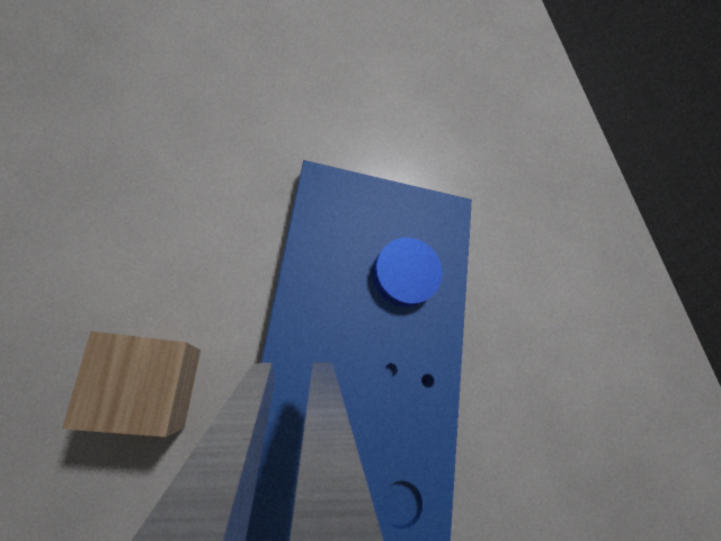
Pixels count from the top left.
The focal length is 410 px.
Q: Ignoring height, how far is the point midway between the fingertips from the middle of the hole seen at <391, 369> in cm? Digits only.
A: 3.9
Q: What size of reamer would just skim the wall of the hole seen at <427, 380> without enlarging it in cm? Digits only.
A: 0.6
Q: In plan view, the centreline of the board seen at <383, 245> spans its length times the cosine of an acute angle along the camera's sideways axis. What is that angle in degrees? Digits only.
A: 82
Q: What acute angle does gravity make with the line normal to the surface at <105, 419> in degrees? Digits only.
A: 0
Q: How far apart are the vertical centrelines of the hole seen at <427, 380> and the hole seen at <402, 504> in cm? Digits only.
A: 4.5
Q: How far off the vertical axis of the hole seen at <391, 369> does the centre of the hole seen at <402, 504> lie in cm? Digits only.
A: 4.7
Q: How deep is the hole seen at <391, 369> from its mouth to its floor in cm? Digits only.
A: 0.4
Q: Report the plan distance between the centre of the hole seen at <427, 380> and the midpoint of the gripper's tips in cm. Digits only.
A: 5.4
